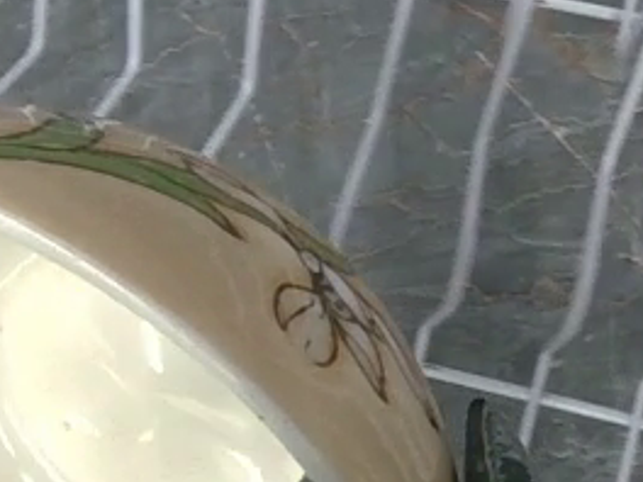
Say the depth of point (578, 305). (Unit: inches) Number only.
11.7
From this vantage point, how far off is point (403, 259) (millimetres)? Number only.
316
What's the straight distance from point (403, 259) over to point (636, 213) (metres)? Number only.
0.070
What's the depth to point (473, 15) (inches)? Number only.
12.8
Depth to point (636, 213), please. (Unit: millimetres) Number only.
301
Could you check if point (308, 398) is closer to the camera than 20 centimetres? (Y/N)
Y.
